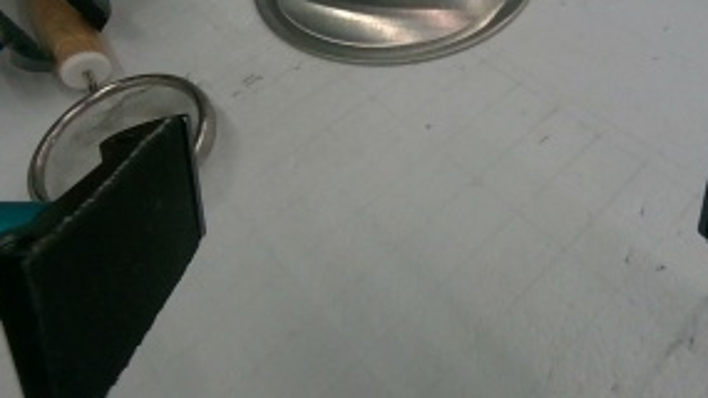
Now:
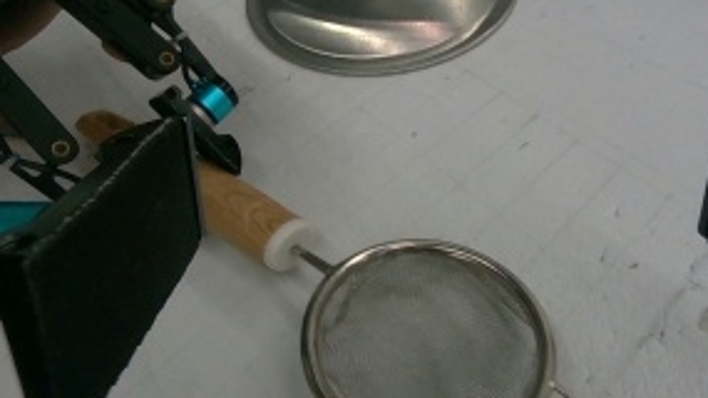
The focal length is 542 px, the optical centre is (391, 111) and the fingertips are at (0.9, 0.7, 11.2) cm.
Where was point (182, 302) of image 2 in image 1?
[186, 301]
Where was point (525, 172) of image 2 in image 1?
[545, 168]
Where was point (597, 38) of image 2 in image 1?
[619, 28]
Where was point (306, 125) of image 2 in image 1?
[317, 116]
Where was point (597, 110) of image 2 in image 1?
[620, 103]
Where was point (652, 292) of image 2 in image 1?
[680, 296]
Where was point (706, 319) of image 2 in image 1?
out of view
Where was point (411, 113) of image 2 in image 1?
[425, 104]
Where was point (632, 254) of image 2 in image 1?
[659, 256]
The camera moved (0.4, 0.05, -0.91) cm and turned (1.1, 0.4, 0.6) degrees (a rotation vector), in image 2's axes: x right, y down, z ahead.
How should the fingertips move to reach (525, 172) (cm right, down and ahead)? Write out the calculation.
In image 1: (545, 168)
Lens distortion: small
With the camera's turn undone = (545, 168) rotated by (-1.1, -0.4, -0.6) degrees = (542, 177)
Disparity in x = 542 - 525 = 17 px
Pixels from centre = 542 - 391 = 151 px
Depth = (focal length · move right - pixels from centre · move ahead) / disparity = (542 · 0.4 - 151 · (-0.91)) / 17 = (216.8 - (-137.41)) / 17 = 354.21 / 17 = 20.8 cm
Right of the camera = (x - centre x) · depth / focal length = (525 - 391) · 20.8 / 542 = 5.1 cm
Down from the camera = (y - centre y) · depth / focal length = (172 - 111) · 20.8 / 542 = 2.3 cm
From the fingertips = (right, down, depth) - fingertips = (5.1, 2.3, 20.8) - (0.9, 0.7, 11.2) = (4.2, 1.6, 9.6) cm
Is that point where the fingertips would close? no
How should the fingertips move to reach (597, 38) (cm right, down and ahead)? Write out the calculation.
In image 1: (619, 28)
Lens distortion: small
With the camera's turn undone = (619, 28) rotated by (-1.1, -0.4, -0.6) degrees = (613, 36)
Disparity in x = 613 - 597 = 16 px
Pixels from centre = 613 - 391 = 222 px
Depth = (focal length · move right - pixels from centre · move ahead) / disparity = (542 · 0.4 - 222 · (-0.91)) / 16 = (216.8 - (-202.02)) / 16 = 418.82 / 16 = 26.2 cm
Right of the camera = (x - centre x) · depth / focal length = (597 - 391) · 26.2 / 542 = 10.0 cm
Down from the camera = (y - centre y) · depth / focal length = (38 - 111) · 26.2 / 542 = -3.5 cm
From the fingertips = (right, down, depth) - fingertips = (10.0, -3.5, 26.2) - (0.9, 0.7, 11.2) = (9.1, -4.2, 15.0) cm
Is that point where the fingertips would close? no
